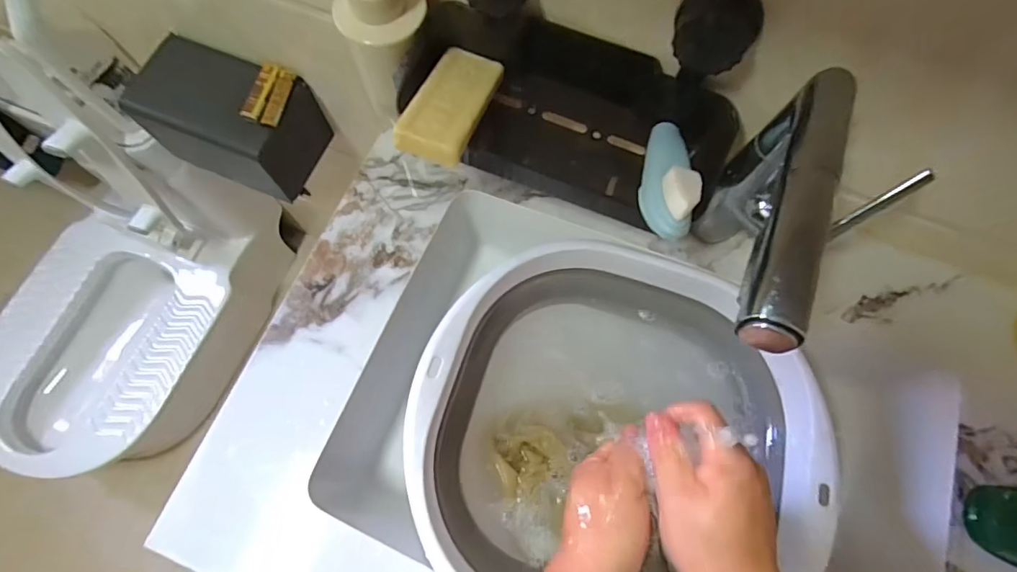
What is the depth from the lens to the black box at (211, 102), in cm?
66.1
